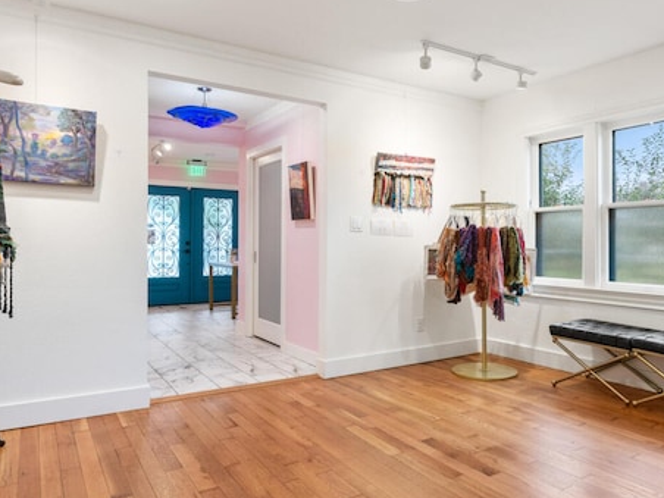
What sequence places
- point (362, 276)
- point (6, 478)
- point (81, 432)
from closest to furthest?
point (6, 478) → point (81, 432) → point (362, 276)

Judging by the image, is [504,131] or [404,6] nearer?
[404,6]

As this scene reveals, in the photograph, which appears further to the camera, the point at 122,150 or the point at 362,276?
the point at 362,276

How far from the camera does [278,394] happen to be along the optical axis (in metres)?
3.83

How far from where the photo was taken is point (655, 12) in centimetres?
309

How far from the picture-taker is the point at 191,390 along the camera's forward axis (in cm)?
396

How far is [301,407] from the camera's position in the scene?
138 inches

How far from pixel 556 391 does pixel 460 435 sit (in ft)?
4.05

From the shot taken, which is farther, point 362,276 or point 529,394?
point 362,276

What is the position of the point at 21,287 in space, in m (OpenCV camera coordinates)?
(-1.85, 0.23, 3.22)

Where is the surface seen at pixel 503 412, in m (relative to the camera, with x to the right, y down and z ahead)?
(1.14, 1.08, 3.29)

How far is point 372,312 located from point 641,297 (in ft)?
7.09

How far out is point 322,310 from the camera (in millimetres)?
4328

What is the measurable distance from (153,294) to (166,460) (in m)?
6.85

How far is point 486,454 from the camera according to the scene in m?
2.63

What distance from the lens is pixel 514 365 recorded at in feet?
14.9

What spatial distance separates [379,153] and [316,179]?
0.61 meters

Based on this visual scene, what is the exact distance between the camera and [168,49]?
3655 millimetres

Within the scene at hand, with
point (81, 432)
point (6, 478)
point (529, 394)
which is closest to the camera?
point (6, 478)

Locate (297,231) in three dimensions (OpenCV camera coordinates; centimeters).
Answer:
(-32, -17, 504)

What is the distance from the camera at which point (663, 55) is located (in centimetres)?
359

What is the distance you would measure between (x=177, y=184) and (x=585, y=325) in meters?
7.28

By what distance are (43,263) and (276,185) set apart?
2.80 metres
